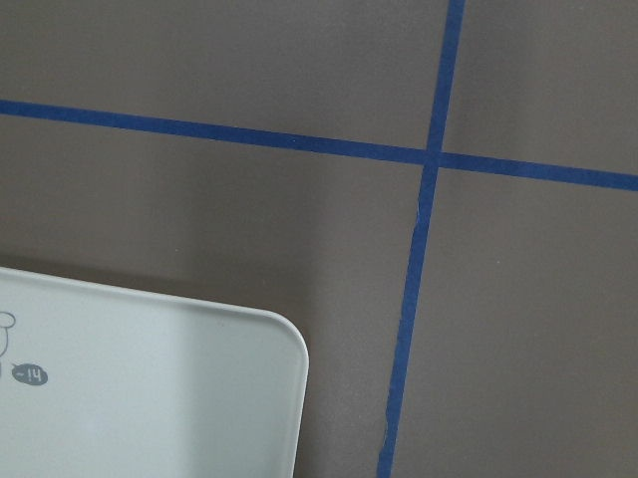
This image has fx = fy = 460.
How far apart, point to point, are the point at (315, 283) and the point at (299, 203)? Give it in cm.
5.6cm.

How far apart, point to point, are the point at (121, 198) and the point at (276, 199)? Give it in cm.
11.0cm.

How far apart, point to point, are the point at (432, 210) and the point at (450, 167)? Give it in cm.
3.0cm.

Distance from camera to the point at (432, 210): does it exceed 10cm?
Yes.

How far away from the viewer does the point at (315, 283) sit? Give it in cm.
31.8cm.

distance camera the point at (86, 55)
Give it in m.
0.316m.

